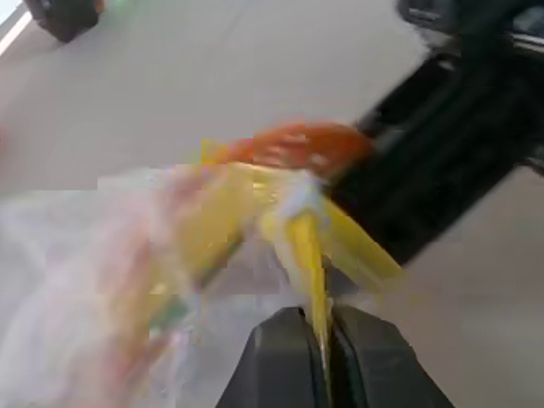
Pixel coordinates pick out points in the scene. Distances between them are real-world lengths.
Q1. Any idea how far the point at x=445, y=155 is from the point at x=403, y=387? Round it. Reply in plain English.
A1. The direct distance between the point at x=445, y=155 and the point at x=403, y=387 works out to 0.09m.

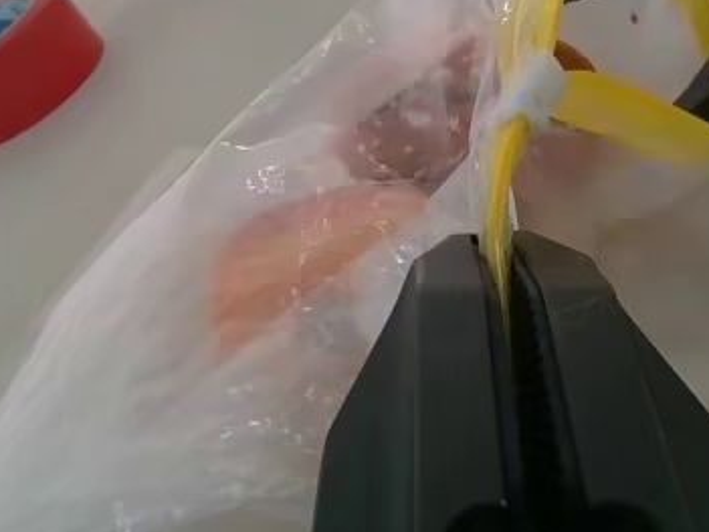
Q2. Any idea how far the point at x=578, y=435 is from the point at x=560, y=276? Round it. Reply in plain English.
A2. The direct distance between the point at x=578, y=435 and the point at x=560, y=276 works out to 0.02m.

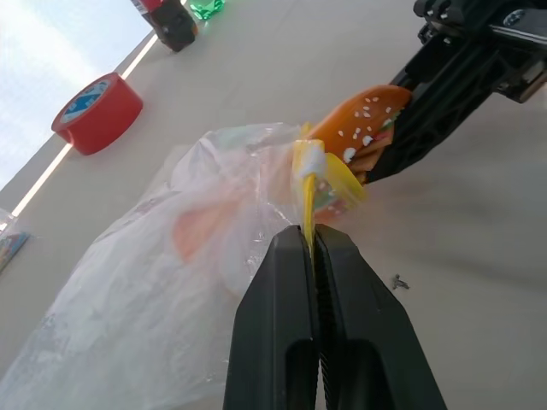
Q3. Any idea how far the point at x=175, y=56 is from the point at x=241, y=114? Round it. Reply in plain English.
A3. The direct distance between the point at x=175, y=56 and the point at x=241, y=114 works out to 0.28m.

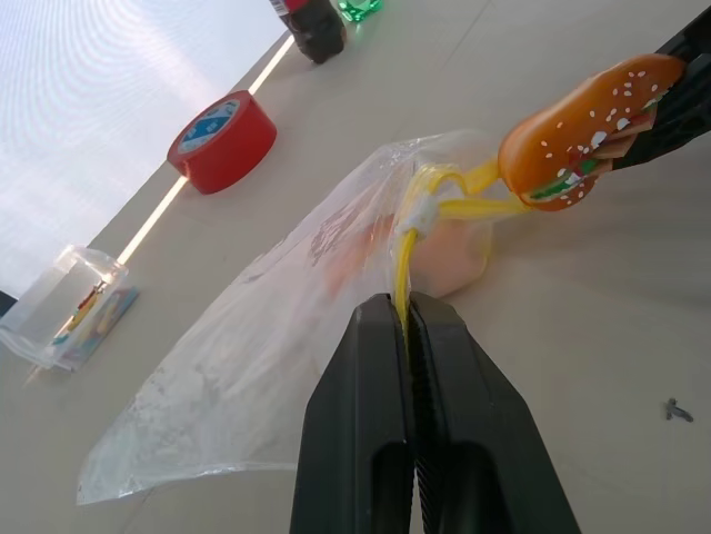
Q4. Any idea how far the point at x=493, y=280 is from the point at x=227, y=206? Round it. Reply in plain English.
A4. The direct distance between the point at x=493, y=280 and the point at x=227, y=206 works out to 0.29m.

